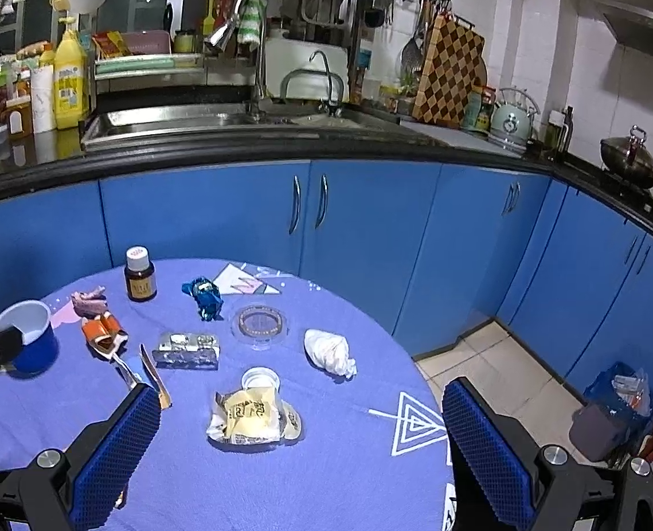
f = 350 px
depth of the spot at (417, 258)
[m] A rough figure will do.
It's about 0.95 metres away.
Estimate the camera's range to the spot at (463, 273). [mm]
1114 millimetres from the camera.
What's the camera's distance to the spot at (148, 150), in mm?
It's 481 millimetres away.
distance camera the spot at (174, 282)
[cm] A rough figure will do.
It's 49 centimetres away.
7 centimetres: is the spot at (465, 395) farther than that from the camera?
yes
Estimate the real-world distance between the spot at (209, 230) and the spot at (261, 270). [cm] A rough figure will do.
I get 13 centimetres.
